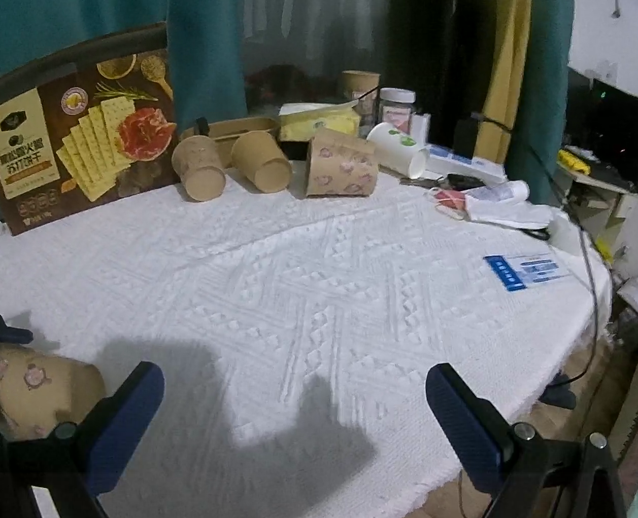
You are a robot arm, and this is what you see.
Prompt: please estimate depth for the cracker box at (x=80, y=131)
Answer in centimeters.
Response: 31.5 centimeters.

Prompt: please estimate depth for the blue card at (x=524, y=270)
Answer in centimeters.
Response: 28.7 centimeters.

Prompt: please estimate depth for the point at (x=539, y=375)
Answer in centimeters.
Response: 19.1 centimeters.

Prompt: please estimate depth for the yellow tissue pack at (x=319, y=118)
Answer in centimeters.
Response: 44.6 centimeters.

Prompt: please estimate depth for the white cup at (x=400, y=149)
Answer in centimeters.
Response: 42.1 centimeters.

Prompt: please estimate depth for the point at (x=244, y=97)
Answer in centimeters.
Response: 51.7 centimeters.

